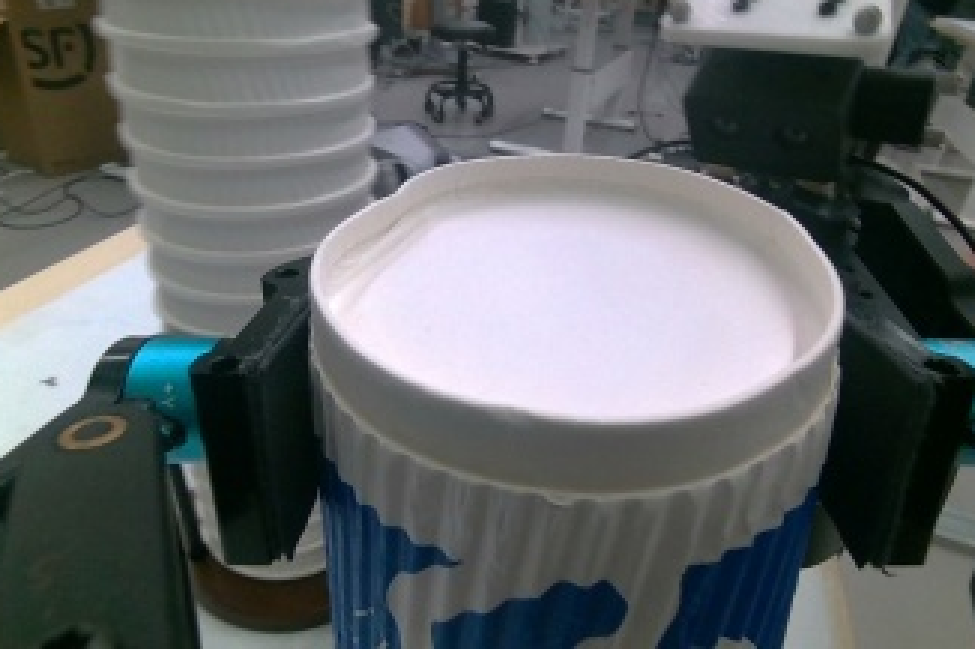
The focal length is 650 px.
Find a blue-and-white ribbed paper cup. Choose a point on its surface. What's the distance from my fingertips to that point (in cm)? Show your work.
Where the fingertips would meet: pixel (549, 332), depth ≈ 11.4 cm
Blue-and-white ribbed paper cup: pixel (578, 309), depth ≈ 7.9 cm
Forward = object depth - fingertip depth = 7.9 - 11.4 = -3.5 cm
Right of the fingertips ≈ 0.1 cm
Down from the fingertips ≈ -0.5 cm
Straight-line distance = √(forward² + right² + down²) = √((-3.5)² + 0.1² + (-0.5)²) = 3.5 cm
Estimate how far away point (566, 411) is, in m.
0.064
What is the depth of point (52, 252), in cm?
176.7
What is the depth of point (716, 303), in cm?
8.0
